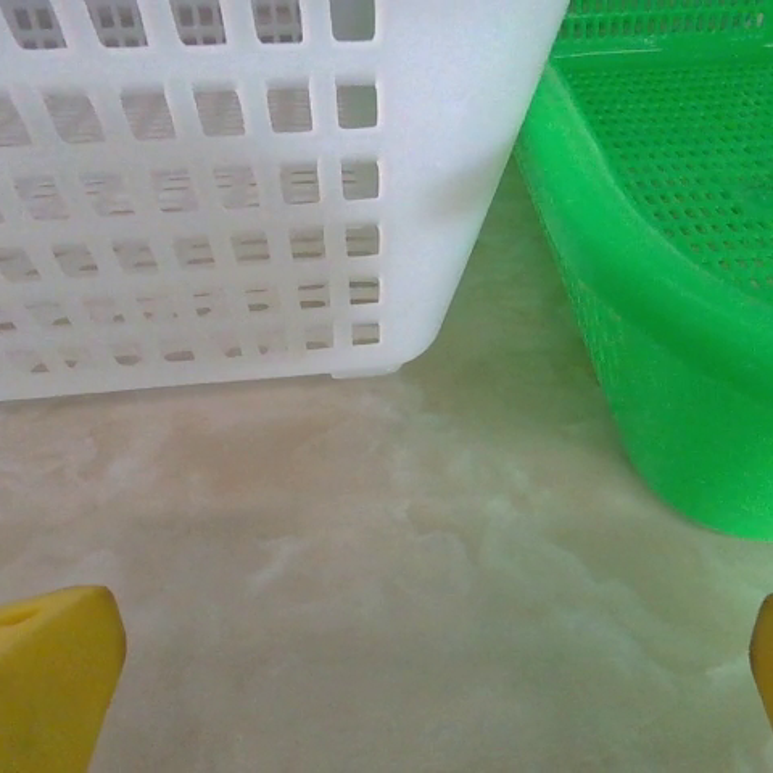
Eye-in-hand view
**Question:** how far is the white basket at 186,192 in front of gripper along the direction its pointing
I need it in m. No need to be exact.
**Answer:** 0.04

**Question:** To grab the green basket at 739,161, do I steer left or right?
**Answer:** right

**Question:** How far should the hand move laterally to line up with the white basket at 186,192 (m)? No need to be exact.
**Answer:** left: 0.04

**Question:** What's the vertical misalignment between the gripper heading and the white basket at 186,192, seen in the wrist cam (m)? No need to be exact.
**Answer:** up: 0.06

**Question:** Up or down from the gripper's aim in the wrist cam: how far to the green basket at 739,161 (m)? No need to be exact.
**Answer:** up: 0.04

